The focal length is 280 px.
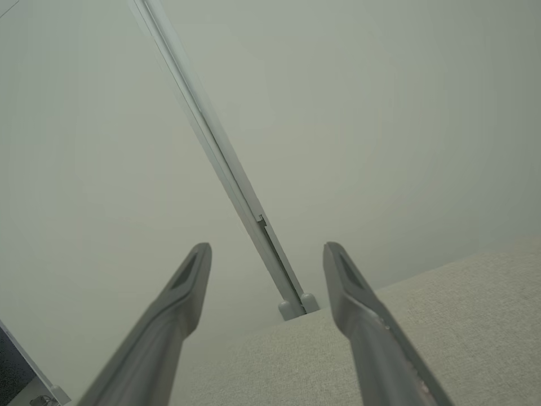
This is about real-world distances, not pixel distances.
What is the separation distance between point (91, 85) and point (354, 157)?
2.213ft

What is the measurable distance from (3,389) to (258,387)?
2350 millimetres

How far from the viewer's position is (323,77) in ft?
2.126

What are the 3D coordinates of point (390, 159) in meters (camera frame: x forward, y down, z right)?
(0.673, -0.101, 0.284)

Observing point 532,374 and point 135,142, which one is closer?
point 532,374

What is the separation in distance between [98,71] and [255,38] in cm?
39.3

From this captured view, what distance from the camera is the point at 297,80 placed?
2.146 feet

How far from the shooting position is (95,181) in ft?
2.483

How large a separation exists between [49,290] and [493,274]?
1.143m

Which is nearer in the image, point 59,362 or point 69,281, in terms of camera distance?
point 69,281

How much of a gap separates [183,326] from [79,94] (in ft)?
2.760

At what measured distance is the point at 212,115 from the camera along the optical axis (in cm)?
69.1

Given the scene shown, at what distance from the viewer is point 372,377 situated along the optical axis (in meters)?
0.062

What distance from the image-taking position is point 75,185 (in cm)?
76.5

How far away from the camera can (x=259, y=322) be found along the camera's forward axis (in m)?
0.811

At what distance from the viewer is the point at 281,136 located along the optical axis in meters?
0.686

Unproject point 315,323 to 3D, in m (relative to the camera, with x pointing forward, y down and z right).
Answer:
(0.432, 0.192, 0.072)

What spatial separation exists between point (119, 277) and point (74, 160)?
1.171ft

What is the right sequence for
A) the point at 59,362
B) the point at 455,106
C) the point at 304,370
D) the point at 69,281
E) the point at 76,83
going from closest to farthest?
the point at 304,370 → the point at 455,106 → the point at 76,83 → the point at 69,281 → the point at 59,362

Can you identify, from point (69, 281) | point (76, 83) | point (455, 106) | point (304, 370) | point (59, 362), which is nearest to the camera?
point (304, 370)

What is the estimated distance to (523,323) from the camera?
0.882ft

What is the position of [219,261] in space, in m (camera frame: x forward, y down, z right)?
(0.777, 0.168, -0.145)

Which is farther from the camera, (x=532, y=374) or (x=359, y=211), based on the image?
(x=359, y=211)
